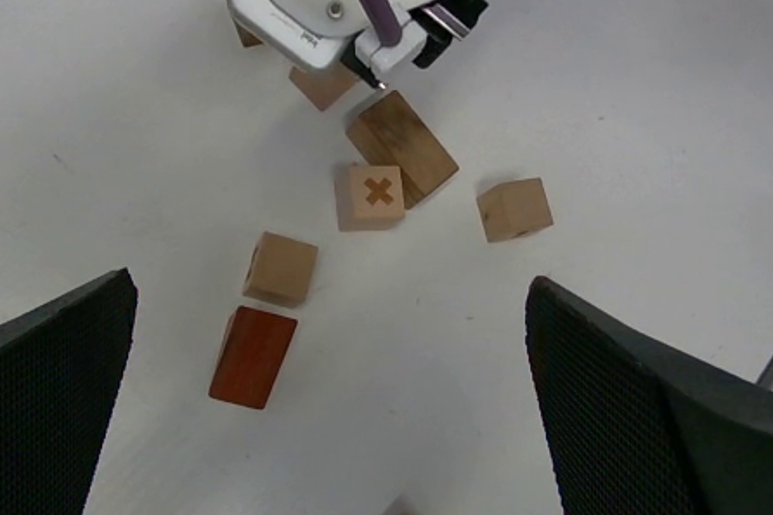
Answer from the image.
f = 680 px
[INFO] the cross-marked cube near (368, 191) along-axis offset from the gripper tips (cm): 16
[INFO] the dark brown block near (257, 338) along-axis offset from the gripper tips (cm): 8
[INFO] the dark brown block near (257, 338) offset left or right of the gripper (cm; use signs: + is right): -4
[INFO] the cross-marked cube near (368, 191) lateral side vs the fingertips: right
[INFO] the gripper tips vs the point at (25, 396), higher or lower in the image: higher
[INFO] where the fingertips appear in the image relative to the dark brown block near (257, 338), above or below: above
